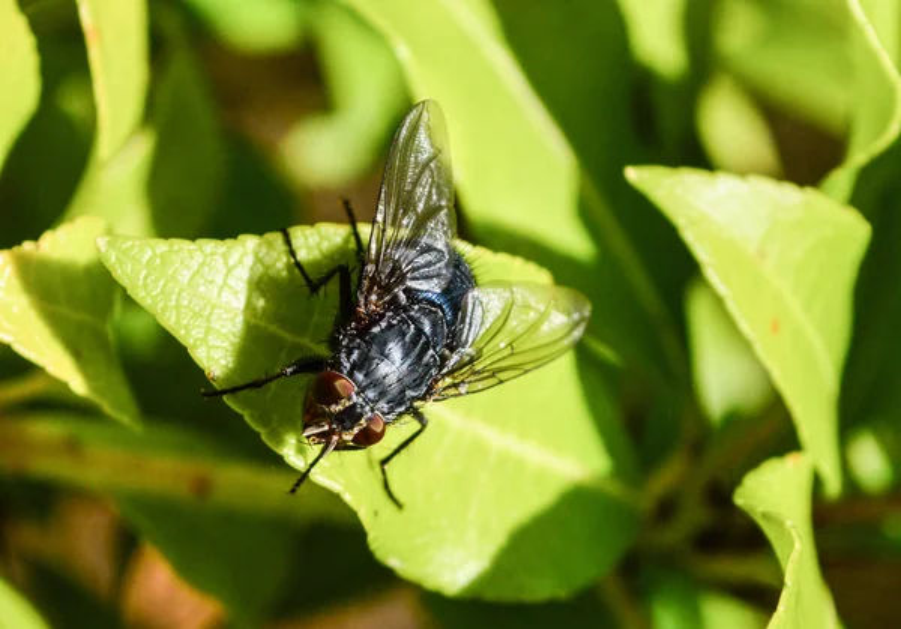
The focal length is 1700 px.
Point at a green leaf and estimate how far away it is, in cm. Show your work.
Pixel: (466, 455)
Edge pixels: (105, 239), (619, 554)
Apparent span = √((619 - 105)² + (554 - 239)²) = 603 px
True span ≈ 2.5 cm
Depth = focal length · true span / apparent span = 1700 · 2.5 / 603 = 7.0 cm
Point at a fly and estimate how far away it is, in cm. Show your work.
Pixel: (416, 311)
Edge pixels: (293, 491), (440, 110)
Apparent span = √((440 - 293)² + (491 - 110)²) = 408 px
True span ≈ 1.9 cm
Depth = focal length · true span / apparent span = 1700 · 1.9 / 408 = 7.9 cm
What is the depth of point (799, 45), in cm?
10.0
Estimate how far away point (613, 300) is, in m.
0.080
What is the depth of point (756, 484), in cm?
6.7
